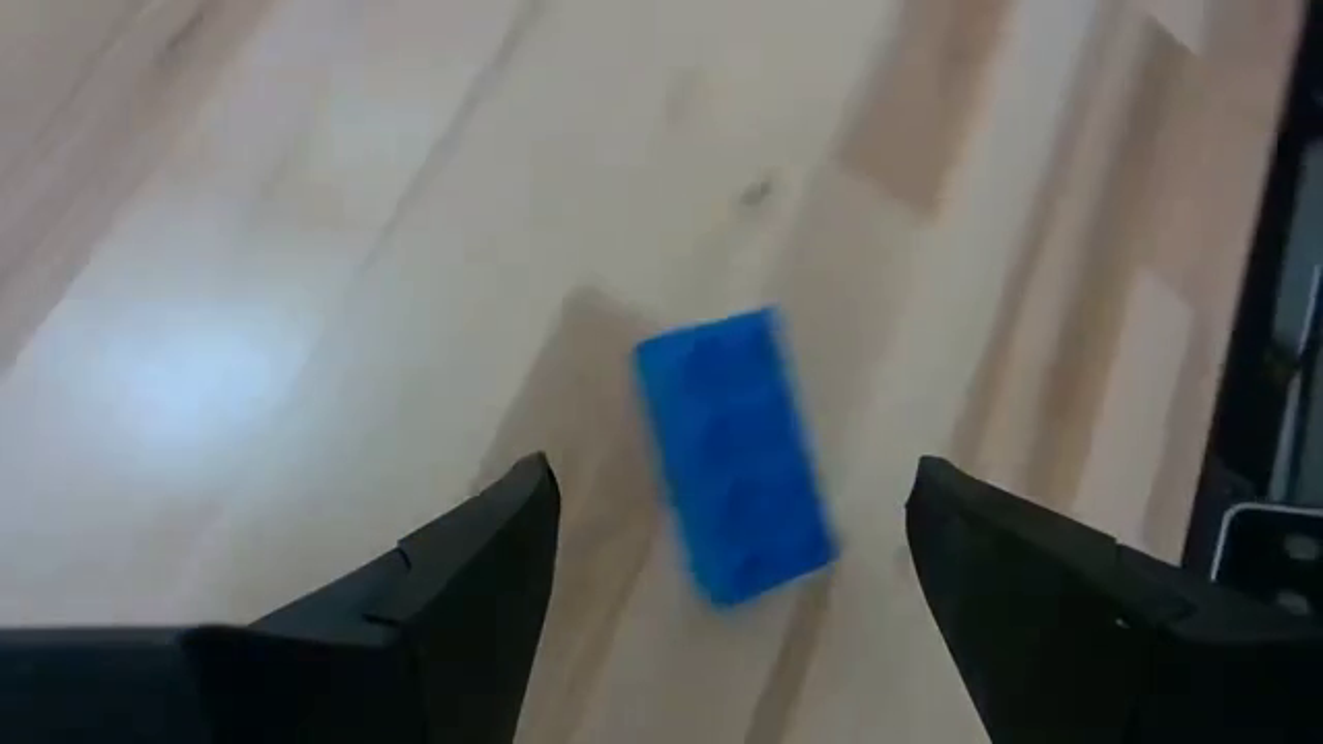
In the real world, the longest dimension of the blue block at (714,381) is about 63 mm.
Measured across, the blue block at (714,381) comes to 35 mm.
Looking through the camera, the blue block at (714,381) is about 155 mm away.
